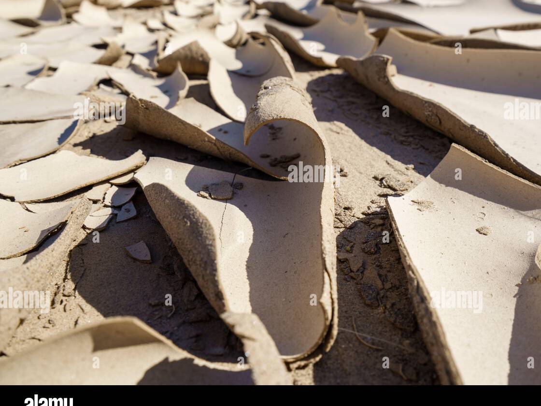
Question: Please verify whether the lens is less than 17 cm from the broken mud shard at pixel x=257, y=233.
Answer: no

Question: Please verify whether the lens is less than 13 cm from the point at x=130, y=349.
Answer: no

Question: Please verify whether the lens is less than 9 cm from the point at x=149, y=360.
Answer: no

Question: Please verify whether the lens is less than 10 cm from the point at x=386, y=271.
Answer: no

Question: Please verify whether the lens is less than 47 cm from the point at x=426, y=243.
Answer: yes

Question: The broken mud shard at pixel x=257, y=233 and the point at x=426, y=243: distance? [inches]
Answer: 3.5

